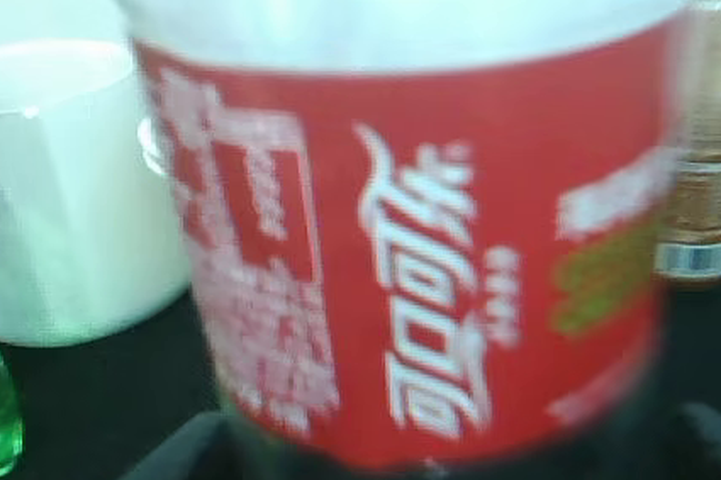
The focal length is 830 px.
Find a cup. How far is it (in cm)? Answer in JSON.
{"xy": [39, 165], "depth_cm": 25.5}
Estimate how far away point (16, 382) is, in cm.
27.2
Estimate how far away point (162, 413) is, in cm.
25.5
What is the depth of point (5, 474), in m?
0.24
